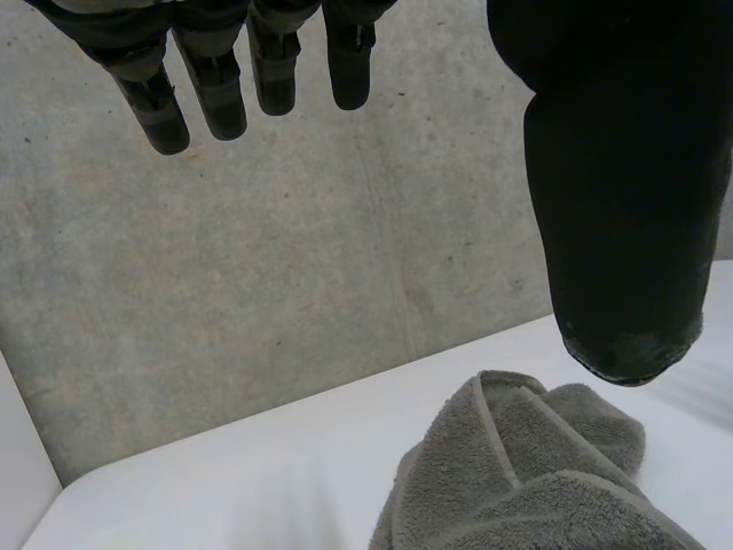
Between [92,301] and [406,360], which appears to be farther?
[406,360]

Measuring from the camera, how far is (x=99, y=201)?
2.030ft

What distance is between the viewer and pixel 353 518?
1.471 ft

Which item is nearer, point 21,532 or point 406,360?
point 21,532

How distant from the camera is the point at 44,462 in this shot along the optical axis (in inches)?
24.68

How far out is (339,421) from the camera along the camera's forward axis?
25.09 inches

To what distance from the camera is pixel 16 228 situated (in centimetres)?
60.1

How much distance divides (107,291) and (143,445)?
24.2 cm

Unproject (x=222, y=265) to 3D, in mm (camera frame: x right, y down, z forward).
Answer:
(-216, -20, 671)

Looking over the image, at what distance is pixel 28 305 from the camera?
24.32 inches

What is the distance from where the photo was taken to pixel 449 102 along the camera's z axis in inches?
28.23

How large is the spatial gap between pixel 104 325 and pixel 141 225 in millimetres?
156

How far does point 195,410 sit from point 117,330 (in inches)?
6.59

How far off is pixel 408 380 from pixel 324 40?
52.7 centimetres

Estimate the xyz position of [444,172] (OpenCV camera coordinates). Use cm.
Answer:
(12.6, -17.3, 73.3)

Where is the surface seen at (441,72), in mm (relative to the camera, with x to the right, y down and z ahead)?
(117, -325, 707)

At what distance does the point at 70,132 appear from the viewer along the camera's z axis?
598mm

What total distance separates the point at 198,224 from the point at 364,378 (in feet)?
1.171

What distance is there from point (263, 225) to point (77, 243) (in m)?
0.256

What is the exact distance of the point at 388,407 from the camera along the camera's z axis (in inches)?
25.22

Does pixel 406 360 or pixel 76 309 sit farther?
pixel 406 360
